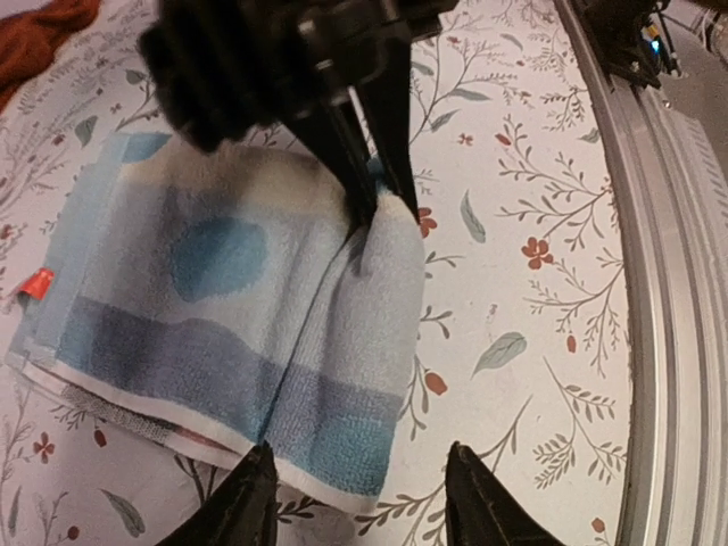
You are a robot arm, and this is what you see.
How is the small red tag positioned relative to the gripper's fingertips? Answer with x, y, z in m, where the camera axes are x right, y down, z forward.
(-0.170, -0.043, 0.061)
